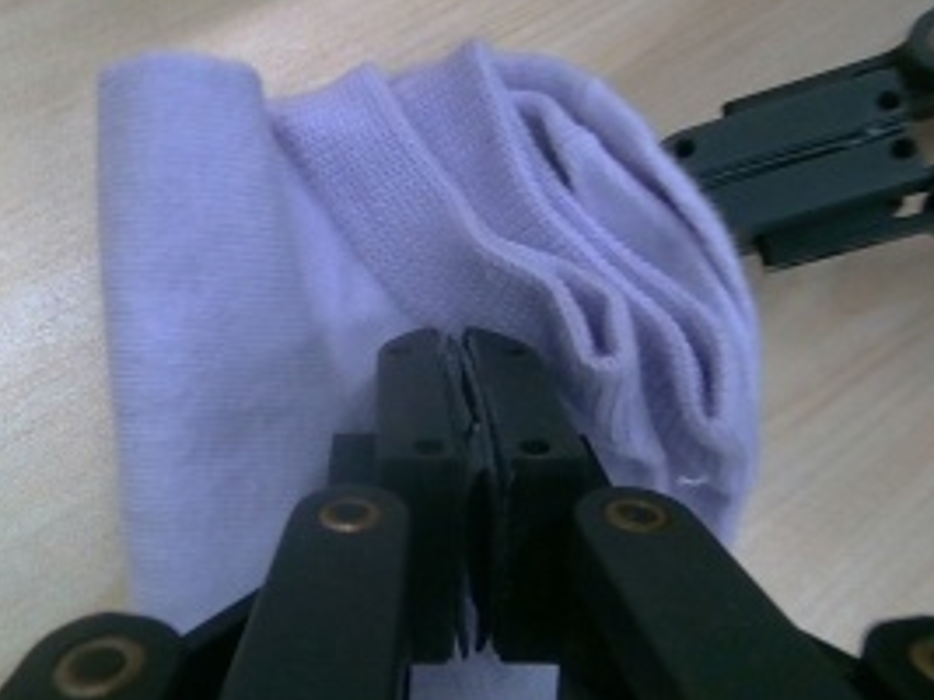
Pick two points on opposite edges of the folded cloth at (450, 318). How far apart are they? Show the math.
Actual size ≈ 7.6 cm
Opposite edges: (111, 346), (749, 294)
Size in the image = sqrt((749 - 111)^2 + (346 - 294)^2) = 640 px
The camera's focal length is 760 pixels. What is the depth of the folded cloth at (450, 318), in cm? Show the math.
Depth = focal length * actual size / size in the image = 760 * 7.6 / 640 = 9.0 cm
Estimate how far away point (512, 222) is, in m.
0.09
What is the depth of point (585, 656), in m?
0.07
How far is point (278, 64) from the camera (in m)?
0.13
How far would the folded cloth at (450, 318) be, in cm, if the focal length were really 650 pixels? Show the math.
Depth = focal length * actual size / size in the image = 650 * 7.6 / 640 = 7.7 cm
